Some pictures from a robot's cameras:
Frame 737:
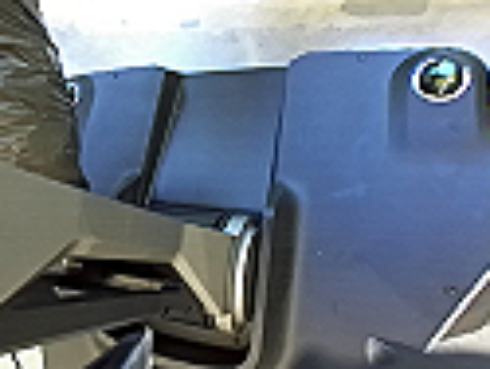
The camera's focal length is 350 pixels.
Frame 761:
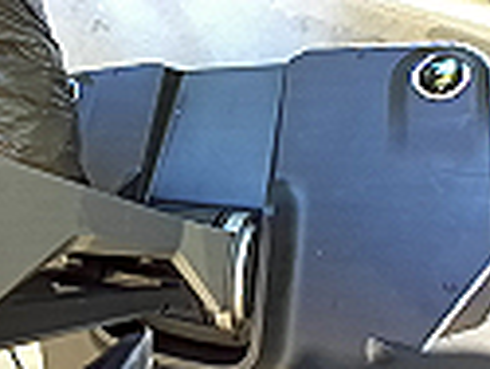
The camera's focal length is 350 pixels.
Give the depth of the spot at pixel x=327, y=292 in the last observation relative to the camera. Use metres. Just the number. 0.391
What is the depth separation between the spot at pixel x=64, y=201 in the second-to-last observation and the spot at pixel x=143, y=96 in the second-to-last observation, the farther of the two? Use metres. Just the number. 0.366
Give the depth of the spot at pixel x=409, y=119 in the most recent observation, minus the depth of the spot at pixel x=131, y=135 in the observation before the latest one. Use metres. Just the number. -0.099
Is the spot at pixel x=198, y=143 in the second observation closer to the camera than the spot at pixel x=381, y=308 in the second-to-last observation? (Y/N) N
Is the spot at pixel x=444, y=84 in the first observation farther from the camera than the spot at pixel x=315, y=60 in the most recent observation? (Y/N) N
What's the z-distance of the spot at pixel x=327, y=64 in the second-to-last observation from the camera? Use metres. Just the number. 0.456
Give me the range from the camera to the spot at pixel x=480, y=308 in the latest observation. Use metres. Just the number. 0.391
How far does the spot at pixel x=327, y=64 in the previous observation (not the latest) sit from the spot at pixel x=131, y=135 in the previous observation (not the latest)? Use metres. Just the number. 0.292
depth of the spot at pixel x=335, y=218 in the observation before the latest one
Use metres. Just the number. 0.400
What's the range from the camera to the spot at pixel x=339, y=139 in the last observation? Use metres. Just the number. 0.437
